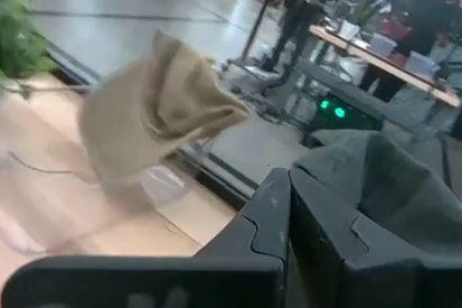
The binned tan hats at column 151, row 111 within 580 millimeters of the fingers' ends?
yes

